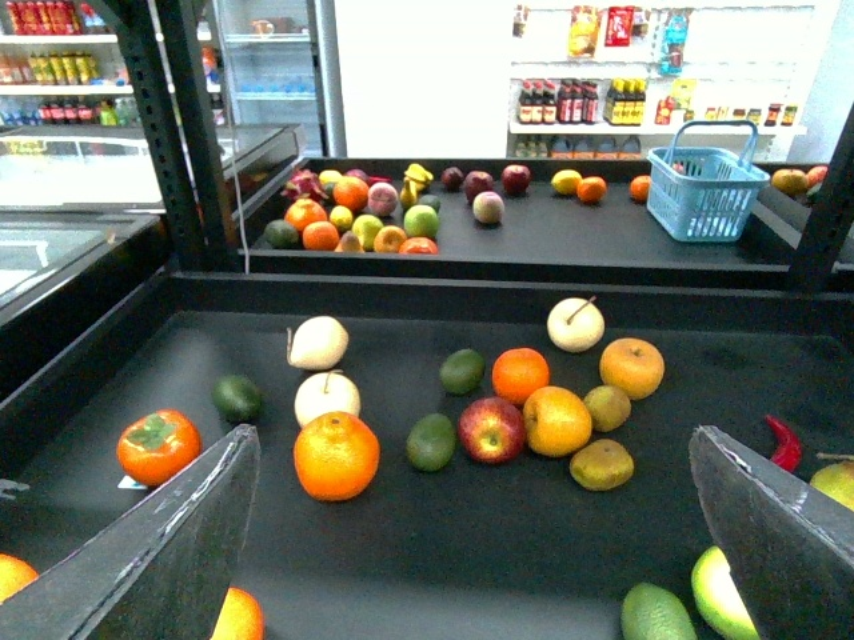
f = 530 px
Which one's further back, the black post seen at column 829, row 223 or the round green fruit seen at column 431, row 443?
The black post.
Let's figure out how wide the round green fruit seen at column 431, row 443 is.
5.9 centimeters.
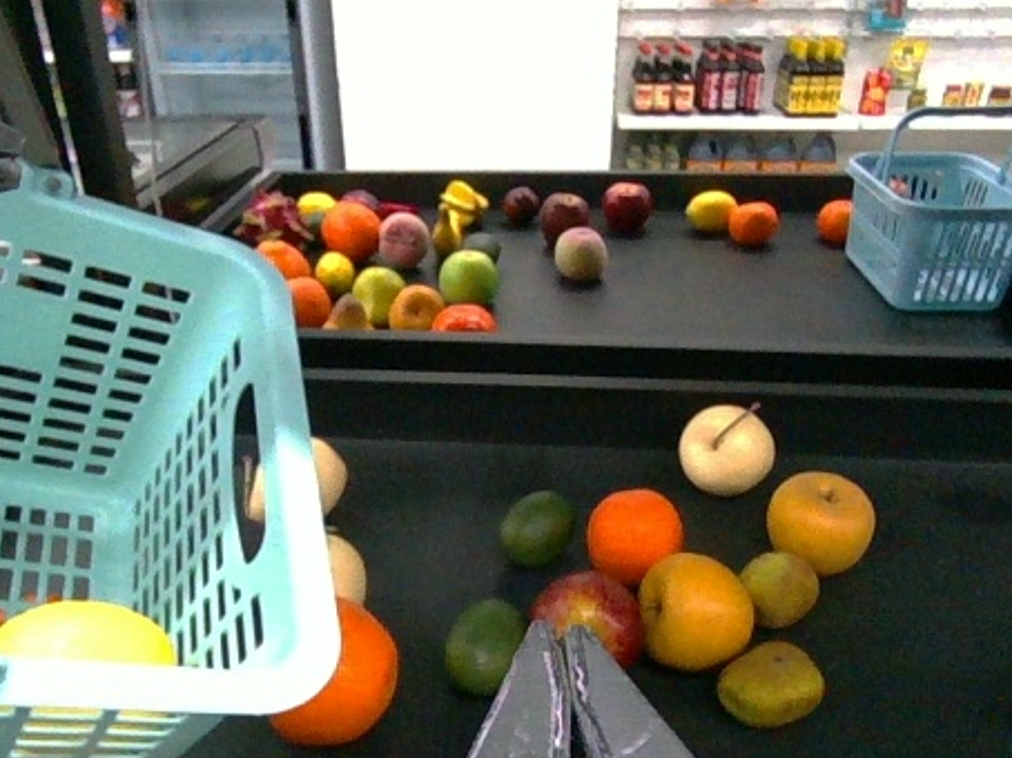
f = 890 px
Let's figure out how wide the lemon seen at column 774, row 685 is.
6.7 centimeters.
